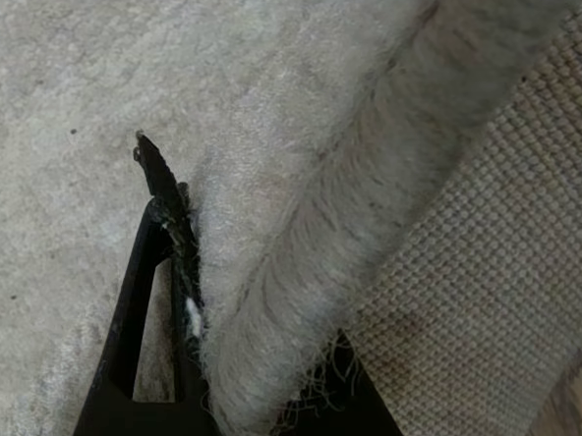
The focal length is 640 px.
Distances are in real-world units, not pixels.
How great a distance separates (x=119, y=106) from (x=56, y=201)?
5.3 centimetres

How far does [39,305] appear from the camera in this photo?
0.28 m

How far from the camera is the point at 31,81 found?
0.25 metres

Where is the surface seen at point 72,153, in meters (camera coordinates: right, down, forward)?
(-0.093, -0.028, 0.260)

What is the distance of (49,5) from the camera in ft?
0.78

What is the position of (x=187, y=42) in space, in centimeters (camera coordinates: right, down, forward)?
(-4.0, -6.7, 24.2)

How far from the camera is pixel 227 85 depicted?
0.25m

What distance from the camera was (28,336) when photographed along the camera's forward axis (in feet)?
0.95

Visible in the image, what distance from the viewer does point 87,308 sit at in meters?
0.28

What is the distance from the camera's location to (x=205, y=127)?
10.02 inches

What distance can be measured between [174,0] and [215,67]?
2.9cm

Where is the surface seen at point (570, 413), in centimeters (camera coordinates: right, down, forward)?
(13.0, 9.4, 33.0)

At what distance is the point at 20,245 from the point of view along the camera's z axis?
275 millimetres

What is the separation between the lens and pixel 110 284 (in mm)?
278
